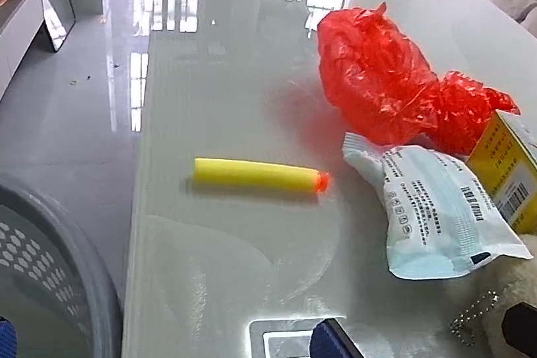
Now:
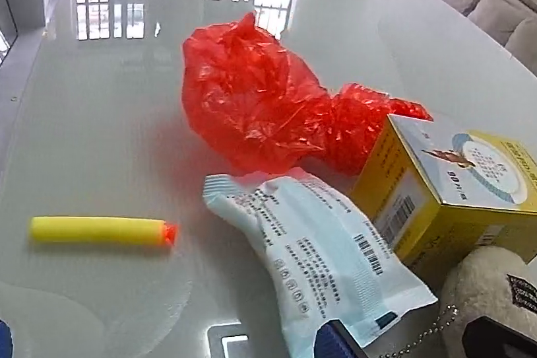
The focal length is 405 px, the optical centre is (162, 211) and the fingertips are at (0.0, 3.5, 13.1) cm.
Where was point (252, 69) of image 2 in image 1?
[384, 51]
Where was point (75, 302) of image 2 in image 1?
[240, 239]
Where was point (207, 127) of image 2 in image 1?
[344, 99]
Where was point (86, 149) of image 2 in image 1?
[225, 108]
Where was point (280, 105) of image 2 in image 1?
[406, 85]
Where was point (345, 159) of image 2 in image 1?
[449, 137]
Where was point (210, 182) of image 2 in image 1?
[349, 145]
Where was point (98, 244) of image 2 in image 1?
[256, 188]
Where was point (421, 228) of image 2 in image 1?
[532, 213]
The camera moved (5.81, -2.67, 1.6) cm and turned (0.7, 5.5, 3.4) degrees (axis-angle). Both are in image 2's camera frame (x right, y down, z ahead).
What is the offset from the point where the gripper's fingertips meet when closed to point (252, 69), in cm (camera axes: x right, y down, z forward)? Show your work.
In image 1: (384, 51)
Lens distortion: too large to triangulate
Depth ≈ 19.1 cm
Right of the camera ≈ 4.5 cm
Down from the camera ≈ -7.1 cm
From the fingertips = (right, down, depth) − fingertips = (4.5, -7.1, 19.1) − (0.0, 3.5, 13.1) = (4.5, -10.6, 6.0) cm
Is that point where the fingertips would close? no
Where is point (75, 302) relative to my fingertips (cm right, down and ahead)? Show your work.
In image 1: (240, 239)
Lens distortion: small
Without the rotation = (240, 239) rotated by (-0.7, -5.5, -3.4) degrees = (202, 240)
Disparity in x = 202 − 75 = 127 px
Pixels from centre = 202 − 162 = 40 px
Depth = (focal length × move right − pixels from centre × move ahead) ÷ disparity = (405 × 5.81 − 40 × 1.6) ÷ 127 = (2353.05 − 64) ÷ 127 = 2289.05 ÷ 127 = 18.0 cm
Right of the camera ≈ -4.0 cm
Down from the camera ≈ 4.2 cm
From the fingertips = (right, down, depth) − fingertips = (-4.0, 4.2, 18.0) − (0.0, 3.5, 13.1) = (-4.0, 0.7, 4.9) cm
Is that point where the fingertips would close? no
